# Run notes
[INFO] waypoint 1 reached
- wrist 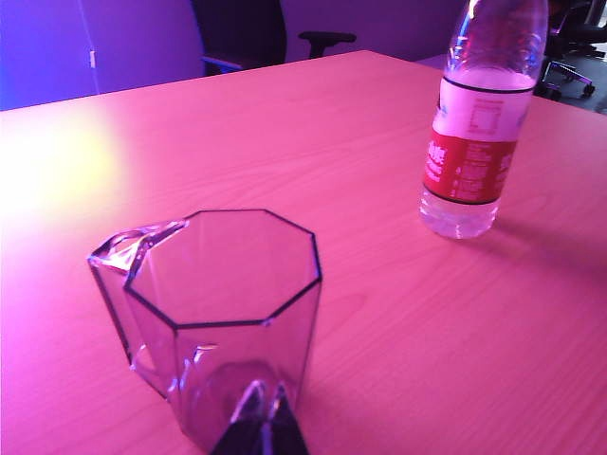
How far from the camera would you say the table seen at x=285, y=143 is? The distance between the lens and the table seen at x=285, y=143 is 54.1 cm.
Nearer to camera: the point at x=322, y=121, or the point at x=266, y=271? Of the two, the point at x=322, y=121 and the point at x=266, y=271, the one nearest the camera is the point at x=266, y=271.
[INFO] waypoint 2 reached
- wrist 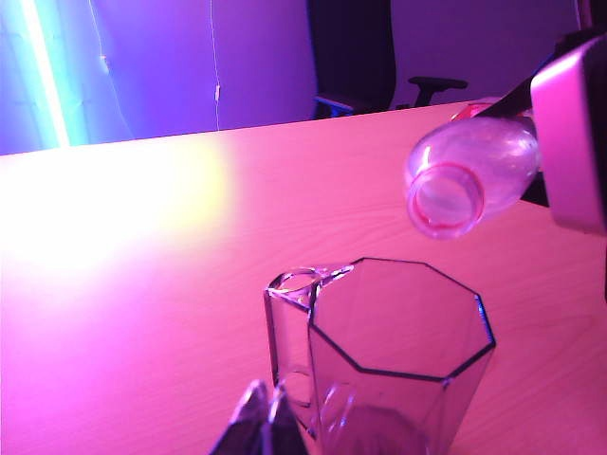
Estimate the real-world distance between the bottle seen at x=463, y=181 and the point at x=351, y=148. Measured point to point, the bottle seen at x=463, y=181 and the point at x=351, y=148 are 50.8 cm apart.
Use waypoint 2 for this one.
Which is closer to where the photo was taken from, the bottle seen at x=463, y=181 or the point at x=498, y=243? Of the bottle seen at x=463, y=181 and the point at x=498, y=243, the one in front from the camera's view is the bottle seen at x=463, y=181.
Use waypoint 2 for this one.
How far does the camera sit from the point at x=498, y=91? The point at x=498, y=91 sits 252.4 cm from the camera.
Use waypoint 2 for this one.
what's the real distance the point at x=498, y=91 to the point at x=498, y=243 A string stretched from the point at x=498, y=91 to the point at x=498, y=243 would measure 241.2 cm.
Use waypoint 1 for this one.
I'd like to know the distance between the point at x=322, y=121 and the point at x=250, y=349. The segment joining the point at x=322, y=121 and the point at x=250, y=349 has a length of 48.8 cm.
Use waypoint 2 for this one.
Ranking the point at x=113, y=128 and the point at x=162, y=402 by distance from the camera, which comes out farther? Between the point at x=113, y=128 and the point at x=162, y=402, the more distant from the lens is the point at x=113, y=128.
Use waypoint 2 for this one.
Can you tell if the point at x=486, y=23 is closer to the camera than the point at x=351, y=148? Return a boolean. False
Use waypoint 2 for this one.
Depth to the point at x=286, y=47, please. Relative to the camera, the point at x=286, y=47 sits at a depth of 190.2 cm.
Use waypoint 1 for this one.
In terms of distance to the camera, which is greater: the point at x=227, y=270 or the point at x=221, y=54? Of the point at x=227, y=270 and the point at x=221, y=54, the one sitting further away is the point at x=221, y=54.
